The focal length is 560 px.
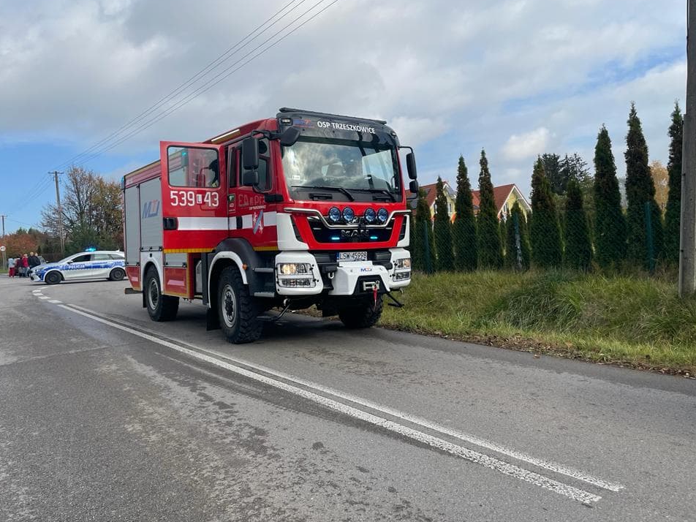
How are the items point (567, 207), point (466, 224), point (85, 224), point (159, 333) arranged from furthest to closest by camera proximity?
point (85, 224)
point (466, 224)
point (567, 207)
point (159, 333)

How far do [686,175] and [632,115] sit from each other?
4.78m

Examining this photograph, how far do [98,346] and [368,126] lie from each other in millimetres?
5132

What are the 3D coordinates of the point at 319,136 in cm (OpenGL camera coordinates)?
(-40, 171, -768)

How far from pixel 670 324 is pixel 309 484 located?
6433mm

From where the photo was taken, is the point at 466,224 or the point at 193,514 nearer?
the point at 193,514

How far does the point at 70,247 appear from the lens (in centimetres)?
4924

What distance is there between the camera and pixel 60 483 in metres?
3.51

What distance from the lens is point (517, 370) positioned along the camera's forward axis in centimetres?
620

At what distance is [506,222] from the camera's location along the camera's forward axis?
14.7m

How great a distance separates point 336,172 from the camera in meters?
7.70

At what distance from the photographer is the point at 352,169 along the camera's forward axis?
787cm

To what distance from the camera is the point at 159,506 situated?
10.4 ft

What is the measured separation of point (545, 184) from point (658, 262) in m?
3.87

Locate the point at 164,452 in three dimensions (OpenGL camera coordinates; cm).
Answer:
(-130, -135, -399)

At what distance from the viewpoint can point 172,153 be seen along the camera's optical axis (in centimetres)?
872

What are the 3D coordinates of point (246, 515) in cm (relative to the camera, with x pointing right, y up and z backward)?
(-55, -138, -305)

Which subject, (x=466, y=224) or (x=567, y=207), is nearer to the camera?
(x=567, y=207)

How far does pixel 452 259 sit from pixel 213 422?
40.5ft

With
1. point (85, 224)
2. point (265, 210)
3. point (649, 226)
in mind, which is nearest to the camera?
point (265, 210)

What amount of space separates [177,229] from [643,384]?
22.0ft

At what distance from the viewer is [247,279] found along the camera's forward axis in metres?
7.55

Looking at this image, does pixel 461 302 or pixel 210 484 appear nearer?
pixel 210 484
